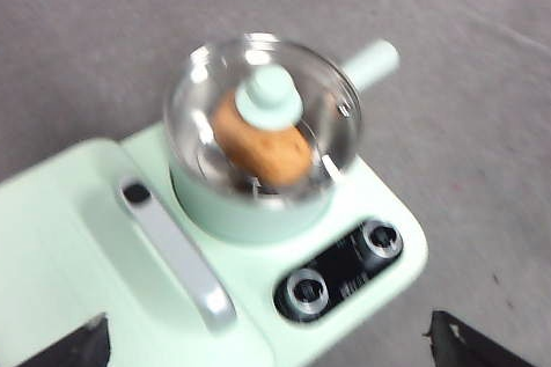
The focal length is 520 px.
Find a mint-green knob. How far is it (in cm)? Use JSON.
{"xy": [269, 100], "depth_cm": 37.4}
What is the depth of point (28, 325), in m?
0.377
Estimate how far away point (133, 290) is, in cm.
39.5
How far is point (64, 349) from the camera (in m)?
0.103
